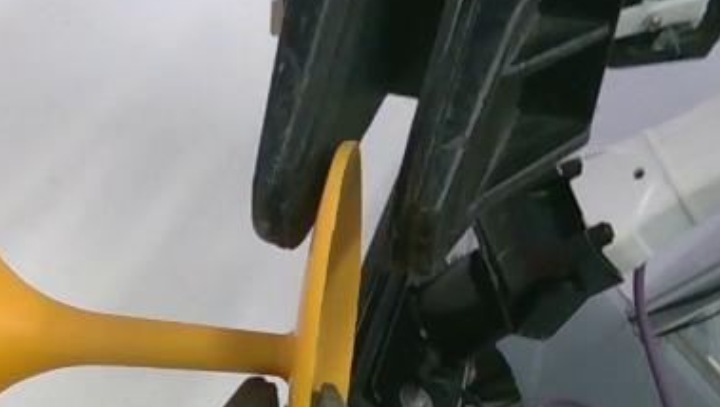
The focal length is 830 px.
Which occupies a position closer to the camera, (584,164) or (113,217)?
(113,217)

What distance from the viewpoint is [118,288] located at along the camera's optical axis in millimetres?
416

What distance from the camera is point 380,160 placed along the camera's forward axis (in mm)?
672

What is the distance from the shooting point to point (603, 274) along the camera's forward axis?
47.8 centimetres

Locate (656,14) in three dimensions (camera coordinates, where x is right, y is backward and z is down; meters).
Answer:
(0.096, -0.280, -0.060)

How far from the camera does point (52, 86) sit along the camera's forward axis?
0.46 m

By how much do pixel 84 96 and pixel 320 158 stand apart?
374 mm

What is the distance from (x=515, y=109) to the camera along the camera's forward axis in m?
0.18

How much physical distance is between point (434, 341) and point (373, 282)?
0.06 meters

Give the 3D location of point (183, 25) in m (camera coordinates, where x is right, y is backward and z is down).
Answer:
(-0.124, -0.586, -0.122)

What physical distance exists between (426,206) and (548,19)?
67mm

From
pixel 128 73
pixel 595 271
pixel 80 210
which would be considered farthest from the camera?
pixel 128 73

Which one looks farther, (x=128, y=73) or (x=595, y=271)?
(x=128, y=73)

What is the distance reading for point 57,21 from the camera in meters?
0.50

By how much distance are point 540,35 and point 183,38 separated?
1.433 ft

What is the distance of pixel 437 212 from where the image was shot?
13.2 cm

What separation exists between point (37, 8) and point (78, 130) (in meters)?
0.09

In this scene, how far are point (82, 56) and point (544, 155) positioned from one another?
37.7 cm

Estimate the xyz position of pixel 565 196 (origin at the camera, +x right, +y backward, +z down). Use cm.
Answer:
(11.8, -48.5, -0.3)

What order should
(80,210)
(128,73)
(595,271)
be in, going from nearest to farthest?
1. (80,210)
2. (595,271)
3. (128,73)

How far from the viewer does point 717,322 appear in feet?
3.49

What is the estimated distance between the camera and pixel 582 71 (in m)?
0.19
